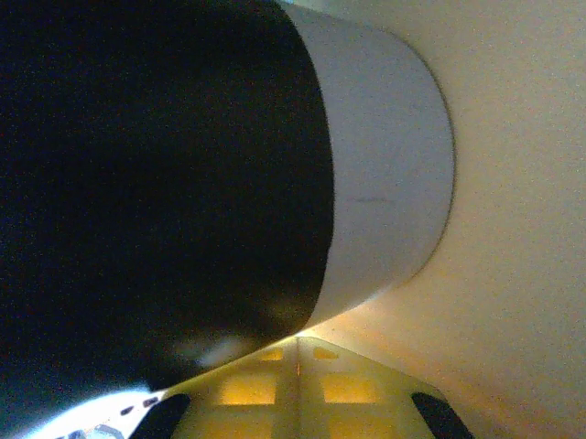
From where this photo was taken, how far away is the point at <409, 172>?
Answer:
around 6.4 cm
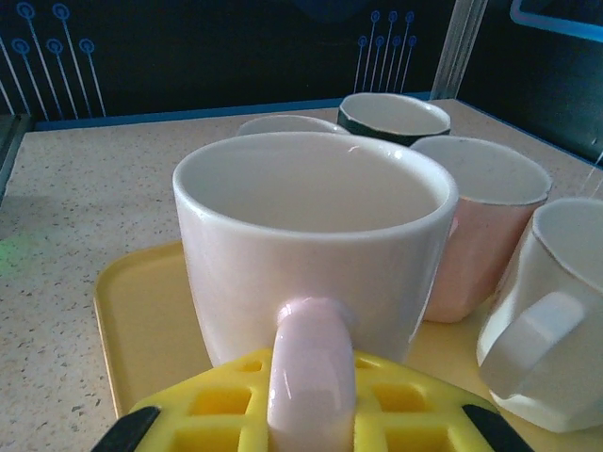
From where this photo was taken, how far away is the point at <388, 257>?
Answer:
around 8.0 cm
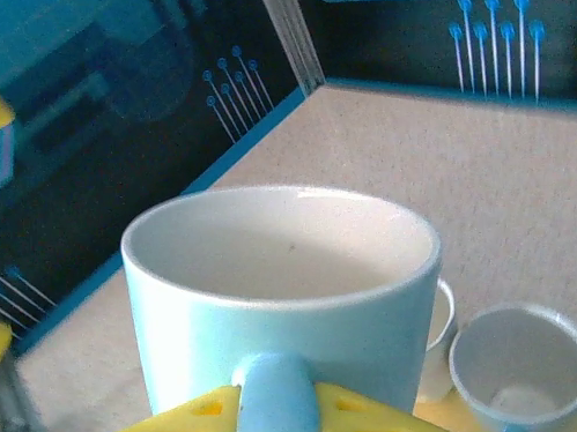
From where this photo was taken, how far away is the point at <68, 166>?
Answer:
around 67.7 cm
